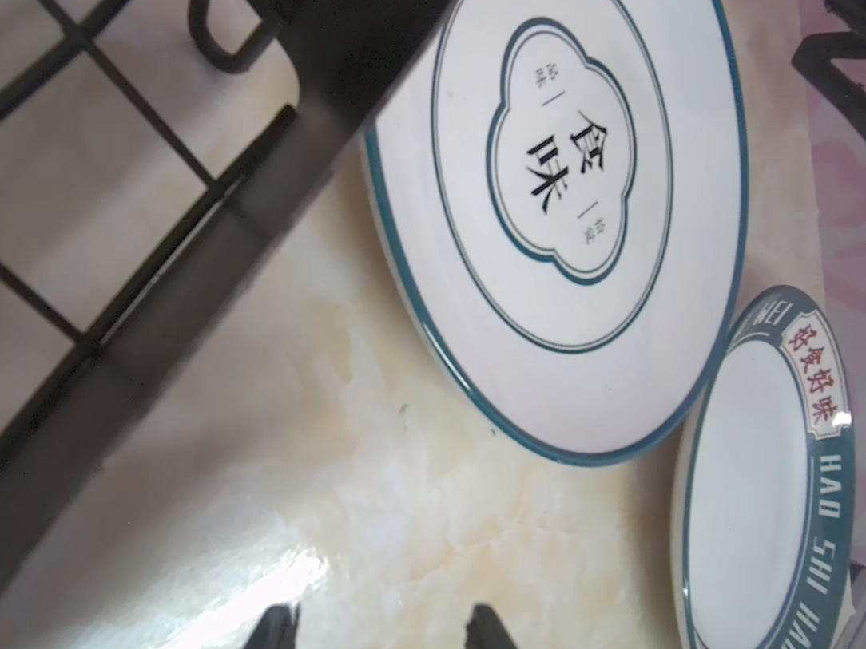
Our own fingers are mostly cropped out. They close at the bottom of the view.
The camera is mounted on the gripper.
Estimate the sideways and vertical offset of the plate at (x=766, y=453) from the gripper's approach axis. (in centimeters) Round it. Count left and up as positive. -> (-22, -10)
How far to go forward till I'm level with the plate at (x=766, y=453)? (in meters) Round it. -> 0.18
